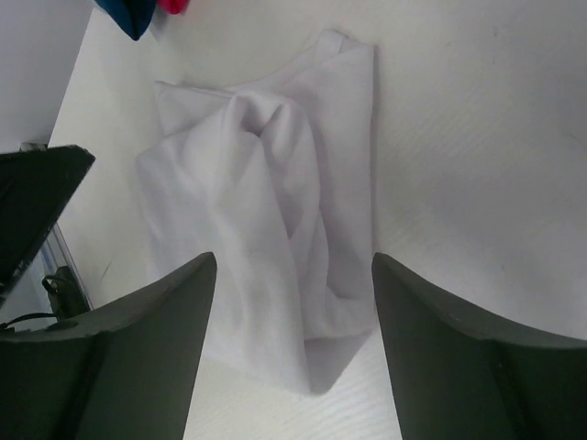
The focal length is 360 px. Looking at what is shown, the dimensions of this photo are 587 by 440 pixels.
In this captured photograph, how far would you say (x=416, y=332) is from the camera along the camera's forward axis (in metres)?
0.098

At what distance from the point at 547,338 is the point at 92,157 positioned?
20.3cm

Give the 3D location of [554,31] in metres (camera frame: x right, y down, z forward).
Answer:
(0.119, -0.087, 0.165)

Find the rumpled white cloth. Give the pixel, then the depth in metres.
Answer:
(266, 202), 0.193 metres

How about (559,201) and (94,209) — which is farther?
(94,209)

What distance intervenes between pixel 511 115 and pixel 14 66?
562 mm

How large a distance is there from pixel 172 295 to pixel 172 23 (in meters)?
0.296

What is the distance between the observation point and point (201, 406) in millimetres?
313

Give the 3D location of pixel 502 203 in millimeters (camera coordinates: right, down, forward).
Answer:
(106, -8, 184)

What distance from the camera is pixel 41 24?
43.5 cm

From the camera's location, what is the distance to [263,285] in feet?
0.620

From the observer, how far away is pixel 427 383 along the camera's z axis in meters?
0.089

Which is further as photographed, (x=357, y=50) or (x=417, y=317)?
(x=357, y=50)

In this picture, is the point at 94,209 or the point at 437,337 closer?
the point at 437,337

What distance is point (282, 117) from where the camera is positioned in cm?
20.4

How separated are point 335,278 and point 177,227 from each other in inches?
6.03

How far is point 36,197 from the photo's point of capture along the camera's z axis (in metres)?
0.162

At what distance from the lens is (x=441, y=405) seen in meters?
0.081
